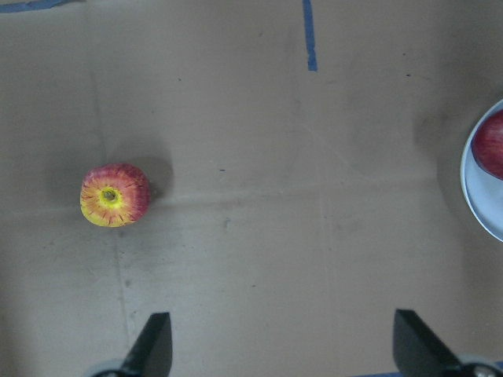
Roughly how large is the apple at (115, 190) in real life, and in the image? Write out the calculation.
Real size ~ 6.4 cm
Opposite edges: (115, 163), (115, 226)
Size in the image = 226 - 163 = 63 px
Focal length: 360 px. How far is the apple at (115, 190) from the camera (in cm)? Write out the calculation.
Depth = focal length * real size / size in the image = 360 * 6.4 / 63 = 36.6 cm
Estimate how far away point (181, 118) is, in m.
0.42
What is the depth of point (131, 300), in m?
0.43
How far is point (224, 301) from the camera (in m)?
0.43
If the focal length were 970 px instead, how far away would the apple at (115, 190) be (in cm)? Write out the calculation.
Depth = focal length * real size / size in the image = 970 * 6.4 / 63 = 98.5 cm
